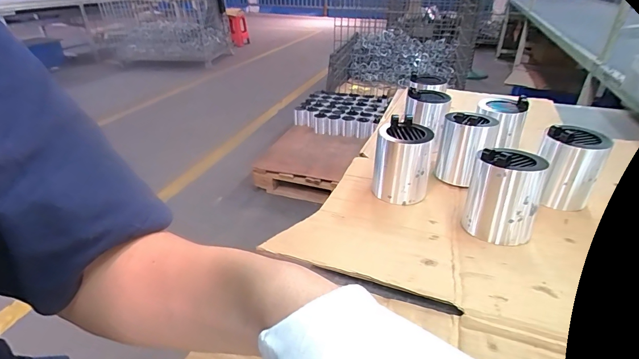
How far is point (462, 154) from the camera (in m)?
0.578
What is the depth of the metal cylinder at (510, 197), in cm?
48.1
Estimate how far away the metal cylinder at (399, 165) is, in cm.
57.7
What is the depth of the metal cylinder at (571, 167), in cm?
55.1
